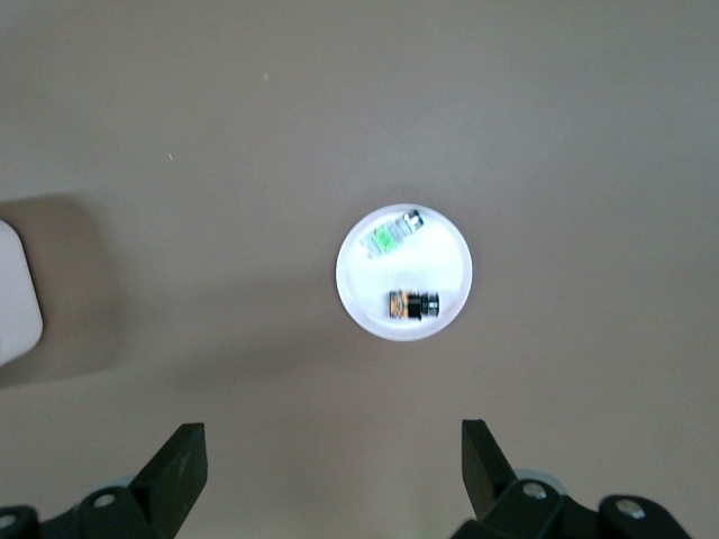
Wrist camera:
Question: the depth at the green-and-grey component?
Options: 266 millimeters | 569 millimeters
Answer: 569 millimeters

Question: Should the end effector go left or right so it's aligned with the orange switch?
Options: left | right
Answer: right

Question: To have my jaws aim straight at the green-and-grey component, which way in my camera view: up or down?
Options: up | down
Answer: up

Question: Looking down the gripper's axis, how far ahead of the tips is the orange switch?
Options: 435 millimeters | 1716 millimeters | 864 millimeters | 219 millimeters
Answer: 435 millimeters

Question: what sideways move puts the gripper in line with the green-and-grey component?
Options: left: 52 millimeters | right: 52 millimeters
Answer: right: 52 millimeters

